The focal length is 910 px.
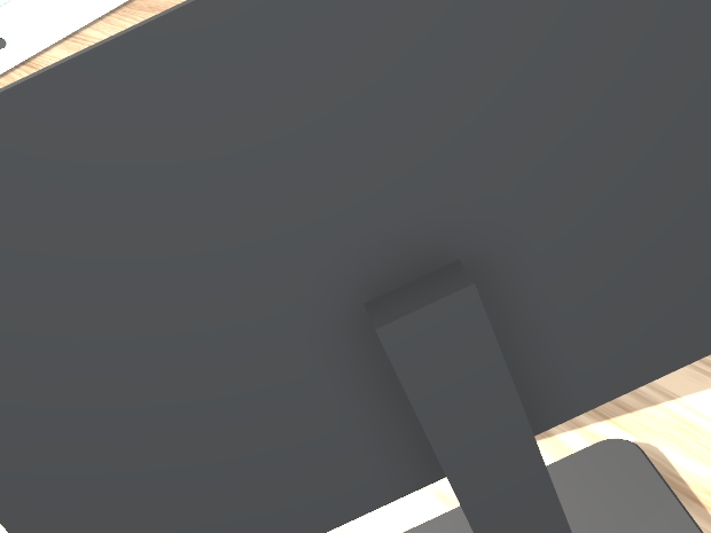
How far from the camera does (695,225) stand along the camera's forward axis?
503 millimetres

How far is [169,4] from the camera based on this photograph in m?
2.27

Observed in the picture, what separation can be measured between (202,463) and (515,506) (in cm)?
18.7

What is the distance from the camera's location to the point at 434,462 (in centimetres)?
54.8

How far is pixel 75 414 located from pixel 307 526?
16.2 cm

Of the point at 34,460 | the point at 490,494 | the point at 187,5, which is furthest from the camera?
the point at 490,494

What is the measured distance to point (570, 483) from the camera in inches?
26.63

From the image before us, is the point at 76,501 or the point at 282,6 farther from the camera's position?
the point at 76,501

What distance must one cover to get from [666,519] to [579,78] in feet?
1.10

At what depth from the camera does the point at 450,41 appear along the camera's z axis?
1.374ft

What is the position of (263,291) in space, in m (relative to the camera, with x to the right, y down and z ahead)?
(-0.047, 0.013, 0.463)

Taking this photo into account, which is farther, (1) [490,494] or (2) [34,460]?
(1) [490,494]

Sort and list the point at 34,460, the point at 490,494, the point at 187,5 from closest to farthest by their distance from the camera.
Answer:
the point at 187,5 → the point at 34,460 → the point at 490,494

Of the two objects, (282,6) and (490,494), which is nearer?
(282,6)

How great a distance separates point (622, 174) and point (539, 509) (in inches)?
8.25

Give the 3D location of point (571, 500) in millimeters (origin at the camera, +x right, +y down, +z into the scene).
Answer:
(157, 170, 664)

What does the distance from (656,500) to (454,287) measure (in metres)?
0.28

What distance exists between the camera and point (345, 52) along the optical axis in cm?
41.0

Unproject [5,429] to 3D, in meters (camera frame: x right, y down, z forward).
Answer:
(-0.180, 0.084, 0.469)

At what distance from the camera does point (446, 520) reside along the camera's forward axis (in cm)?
69.1

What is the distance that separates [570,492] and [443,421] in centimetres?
22.0

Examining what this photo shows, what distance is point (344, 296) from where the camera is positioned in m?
0.47

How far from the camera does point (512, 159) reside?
0.46 meters
